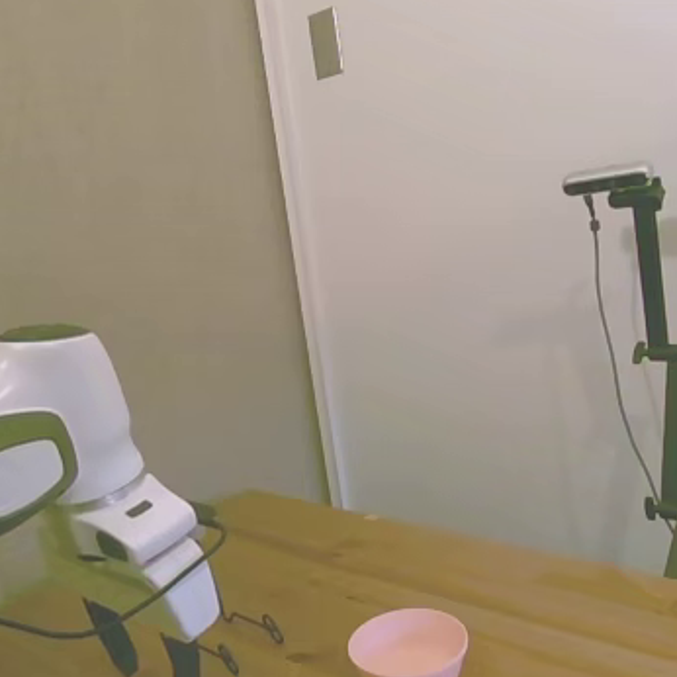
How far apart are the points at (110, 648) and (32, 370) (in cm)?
30.6
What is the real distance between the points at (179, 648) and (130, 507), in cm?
13.5
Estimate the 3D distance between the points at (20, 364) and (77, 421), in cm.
5.7
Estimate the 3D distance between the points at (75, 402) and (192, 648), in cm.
24.3
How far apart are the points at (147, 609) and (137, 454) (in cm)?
12.6
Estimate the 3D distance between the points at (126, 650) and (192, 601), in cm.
17.3
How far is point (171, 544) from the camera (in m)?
0.596
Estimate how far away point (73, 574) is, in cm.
68.9
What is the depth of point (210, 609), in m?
0.617
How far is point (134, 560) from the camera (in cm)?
57.8
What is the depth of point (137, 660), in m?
0.740
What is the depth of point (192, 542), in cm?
61.3
